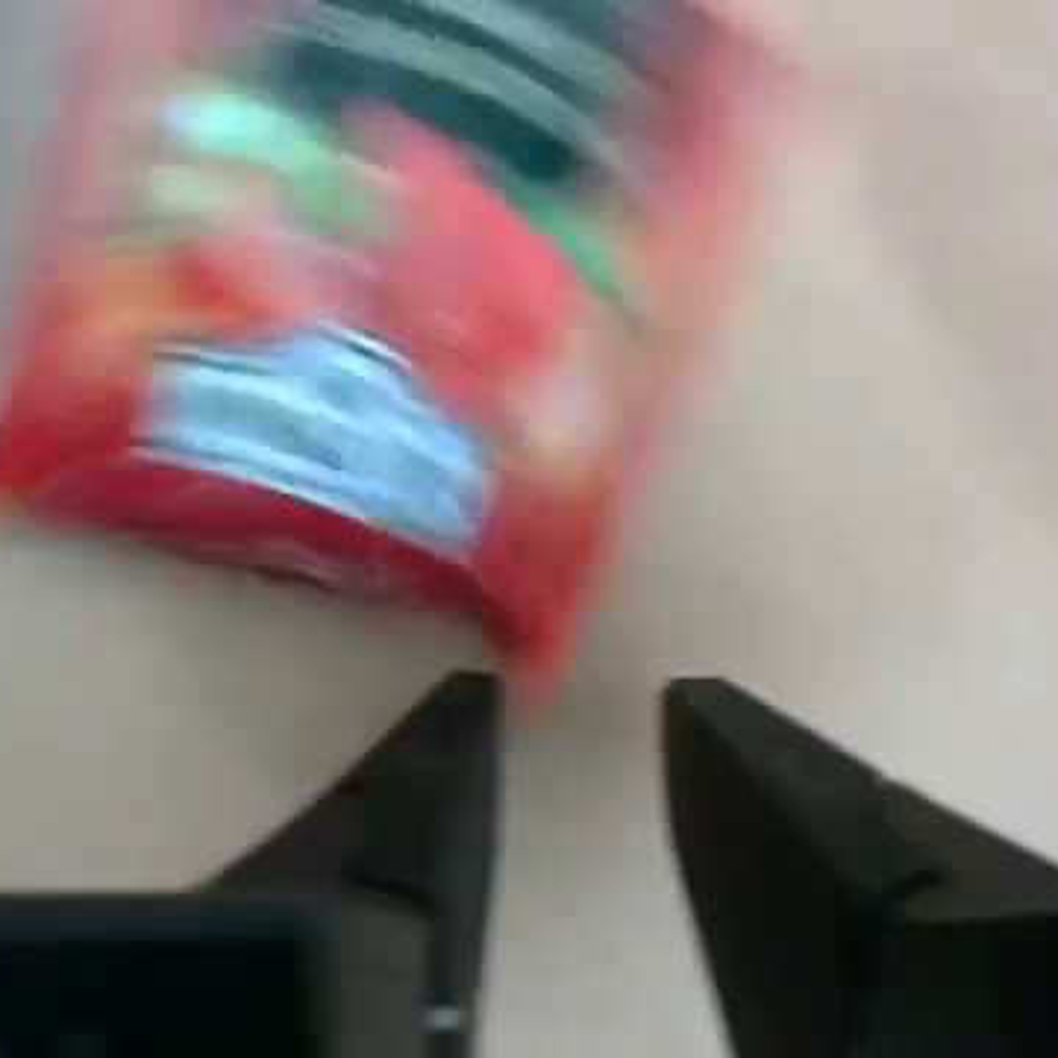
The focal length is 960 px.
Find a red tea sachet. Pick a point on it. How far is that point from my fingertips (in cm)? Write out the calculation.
Where the fingertips would meet: at (578, 696), depth ≈ 10.9 cm
Red tea sachet: at (351, 324), depth ≈ 9.5 cm
Forward = object depth - fingertip depth = 9.5 - 10.9 = -1.4 cm
Right of the fingertips ≈ -2.4 cm
Down from the fingertips ≈ -3.9 cm
Distance = √(forward² + right² + down²) = √((-1.4)² + (-2.4)² + (-3.9)²) = 4.8 cm
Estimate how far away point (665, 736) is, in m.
0.103
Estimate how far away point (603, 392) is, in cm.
10.1
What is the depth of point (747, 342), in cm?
10.3
